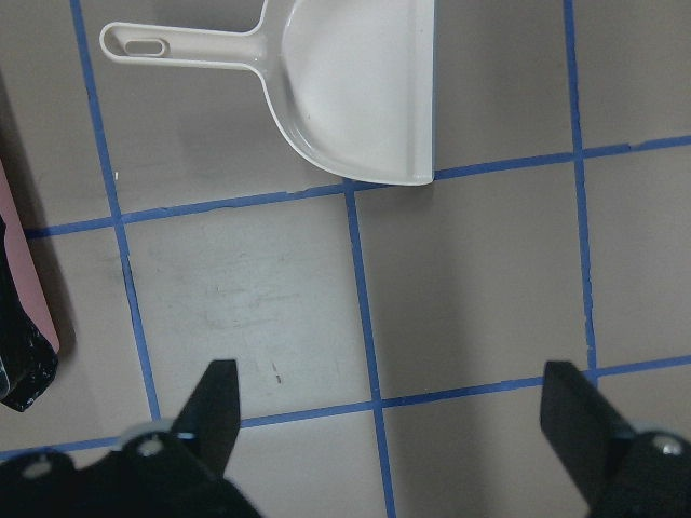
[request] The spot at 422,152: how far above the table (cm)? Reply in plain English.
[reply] Relative to the table, the height of the spot at 422,152 is 3.0 cm.
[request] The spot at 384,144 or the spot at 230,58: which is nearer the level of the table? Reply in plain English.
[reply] Of the spot at 384,144 and the spot at 230,58, the spot at 384,144 is lower.
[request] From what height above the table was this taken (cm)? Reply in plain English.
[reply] The lens's height over the table is 53.0 cm.
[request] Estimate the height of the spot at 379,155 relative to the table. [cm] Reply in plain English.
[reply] The spot at 379,155 is 2.3 cm above the table.
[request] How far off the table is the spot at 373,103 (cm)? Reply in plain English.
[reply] Measured up from the table, the spot at 373,103 is at 2.8 cm.
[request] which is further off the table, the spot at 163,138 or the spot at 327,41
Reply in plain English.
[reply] The one that's higher is the spot at 327,41.
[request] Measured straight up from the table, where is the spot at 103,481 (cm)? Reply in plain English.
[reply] Measured up from the table, the spot at 103,481 is at 44.0 cm.
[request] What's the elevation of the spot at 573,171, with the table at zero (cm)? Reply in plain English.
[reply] Relative to the table, the height of the spot at 573,171 is 0.0 cm.
